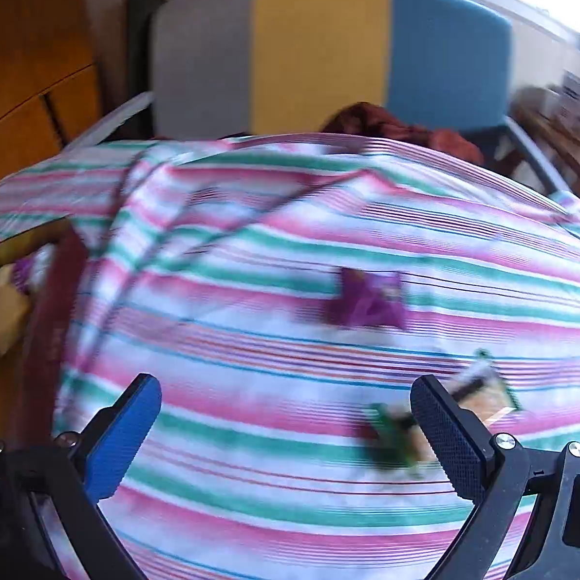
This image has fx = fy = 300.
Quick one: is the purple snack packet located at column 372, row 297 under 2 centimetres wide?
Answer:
No.
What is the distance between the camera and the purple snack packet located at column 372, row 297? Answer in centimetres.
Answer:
21.3 centimetres.
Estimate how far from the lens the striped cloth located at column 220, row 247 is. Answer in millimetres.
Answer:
272 millimetres.
